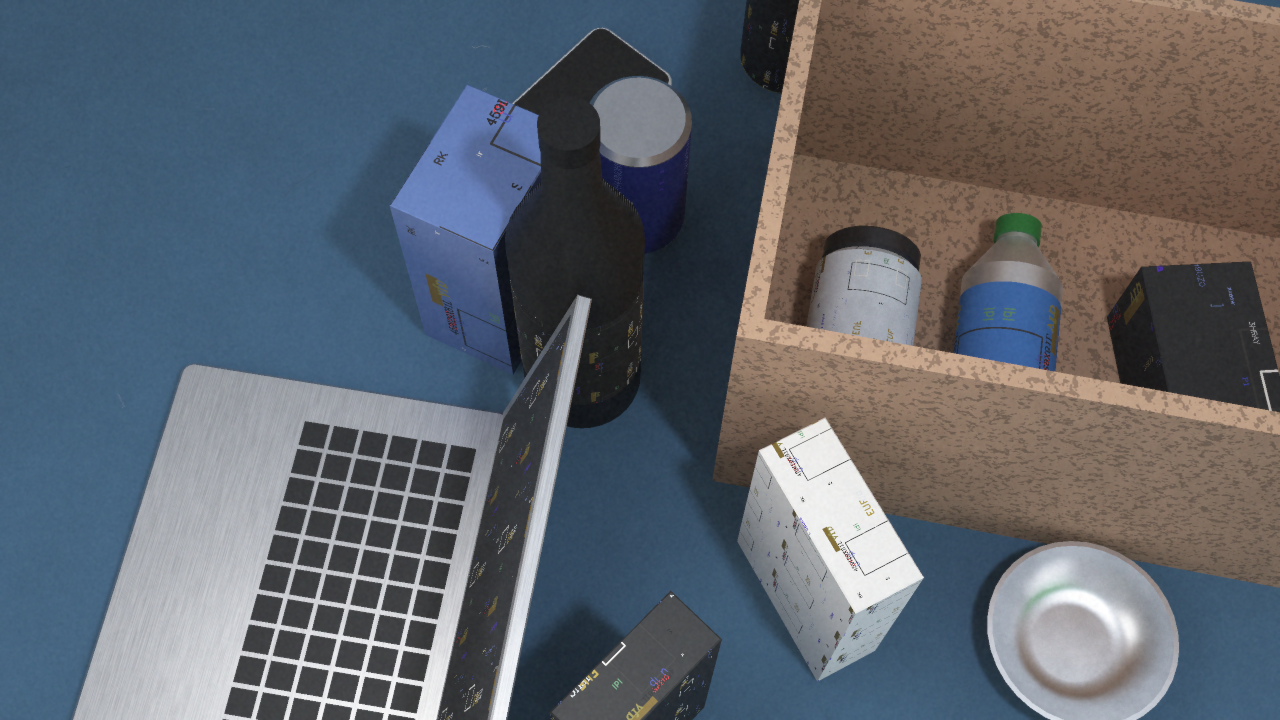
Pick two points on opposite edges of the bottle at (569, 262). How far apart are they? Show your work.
Real span ≈ 7.2 cm
Endpoints: (508, 262), (643, 262)
Span in pixels = 643 − 508 = 135 px
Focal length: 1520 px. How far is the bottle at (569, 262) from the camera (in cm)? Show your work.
Depth = focal length × real span ÷ span in pixels = 1520 × 7.2 ÷ 135 = 81.1 cm
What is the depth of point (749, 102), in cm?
108.4
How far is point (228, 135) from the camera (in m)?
1.067
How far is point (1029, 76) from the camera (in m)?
0.933
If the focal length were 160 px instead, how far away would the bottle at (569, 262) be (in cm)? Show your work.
Depth = focal length × real span ÷ span in pixels = 160 × 7.2 ÷ 135 = 8.5 cm
